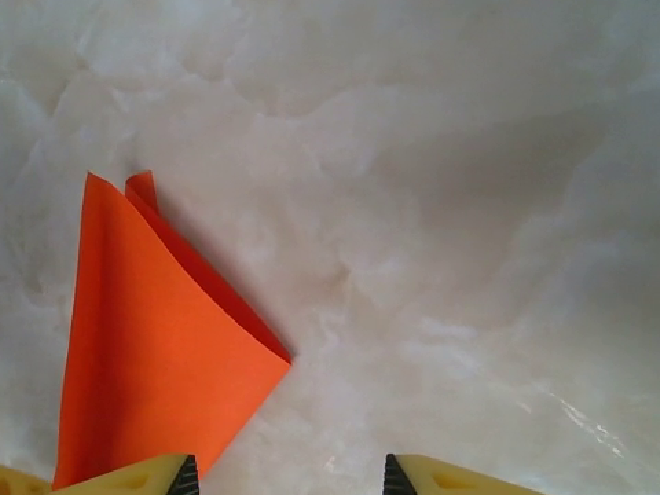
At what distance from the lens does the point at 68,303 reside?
21.7cm

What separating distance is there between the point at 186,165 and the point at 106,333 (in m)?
0.075

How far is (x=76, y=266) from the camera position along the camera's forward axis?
0.695 feet

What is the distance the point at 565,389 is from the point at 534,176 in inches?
1.85

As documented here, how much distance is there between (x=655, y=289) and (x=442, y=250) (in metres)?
0.044

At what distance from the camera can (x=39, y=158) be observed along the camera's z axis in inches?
8.58

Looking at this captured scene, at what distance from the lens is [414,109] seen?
133mm

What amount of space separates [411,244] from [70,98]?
5.82 inches

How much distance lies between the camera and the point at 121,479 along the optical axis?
0.252 ft

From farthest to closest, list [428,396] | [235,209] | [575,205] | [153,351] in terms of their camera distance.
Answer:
[153,351] → [235,209] → [428,396] → [575,205]

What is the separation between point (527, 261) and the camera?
0.402 ft

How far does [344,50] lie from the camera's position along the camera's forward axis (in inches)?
5.54

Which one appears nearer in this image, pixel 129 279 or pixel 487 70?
pixel 487 70

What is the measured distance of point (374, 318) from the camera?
14.4 cm

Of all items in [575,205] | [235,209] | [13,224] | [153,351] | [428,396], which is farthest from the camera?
[13,224]

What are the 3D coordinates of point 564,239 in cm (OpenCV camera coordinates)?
(4.9, -0.1, 11.8)

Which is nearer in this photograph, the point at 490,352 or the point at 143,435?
the point at 490,352

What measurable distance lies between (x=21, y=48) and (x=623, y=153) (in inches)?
8.75

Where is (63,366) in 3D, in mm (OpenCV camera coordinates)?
(-116, 52, 224)

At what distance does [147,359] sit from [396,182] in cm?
11.1

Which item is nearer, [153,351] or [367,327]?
[367,327]

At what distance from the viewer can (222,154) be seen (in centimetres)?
16.6

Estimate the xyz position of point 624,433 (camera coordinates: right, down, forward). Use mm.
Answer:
(62, 39, 115)
